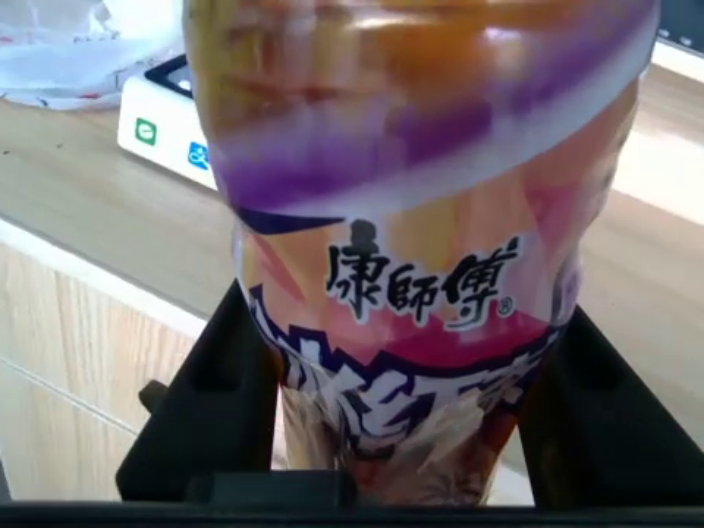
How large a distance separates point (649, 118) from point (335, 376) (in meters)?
0.617

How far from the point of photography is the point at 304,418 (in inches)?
3.67

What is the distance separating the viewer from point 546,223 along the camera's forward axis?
0.217ft

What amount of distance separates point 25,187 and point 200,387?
305 mm

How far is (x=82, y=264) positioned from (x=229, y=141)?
10.11 inches

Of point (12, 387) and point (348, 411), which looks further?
point (12, 387)

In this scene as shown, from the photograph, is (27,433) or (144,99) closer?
(144,99)

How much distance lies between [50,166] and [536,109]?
14.47 inches

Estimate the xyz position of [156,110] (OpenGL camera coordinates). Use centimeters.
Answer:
(-14.1, 11.1, -34.8)

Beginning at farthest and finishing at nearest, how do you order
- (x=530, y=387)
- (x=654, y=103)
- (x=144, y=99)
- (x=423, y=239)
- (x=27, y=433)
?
(x=654, y=103) > (x=27, y=433) > (x=144, y=99) > (x=530, y=387) > (x=423, y=239)

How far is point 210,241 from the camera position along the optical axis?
325 mm

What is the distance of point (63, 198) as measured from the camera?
316 mm

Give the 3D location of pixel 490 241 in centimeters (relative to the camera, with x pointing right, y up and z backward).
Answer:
(1.9, 0.3, -6.5)

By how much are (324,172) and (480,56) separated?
0.022 metres

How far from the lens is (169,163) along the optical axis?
14.16 inches

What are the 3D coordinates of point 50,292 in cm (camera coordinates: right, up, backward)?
(-19.1, -1.8, -30.6)

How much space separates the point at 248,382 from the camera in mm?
84

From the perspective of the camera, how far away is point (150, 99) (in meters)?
0.346

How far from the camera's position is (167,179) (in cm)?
36.3

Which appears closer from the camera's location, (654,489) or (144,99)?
(654,489)

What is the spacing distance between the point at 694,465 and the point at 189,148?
347 millimetres

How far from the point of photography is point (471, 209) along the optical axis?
62 mm

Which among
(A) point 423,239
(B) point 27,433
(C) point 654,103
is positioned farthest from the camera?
(C) point 654,103
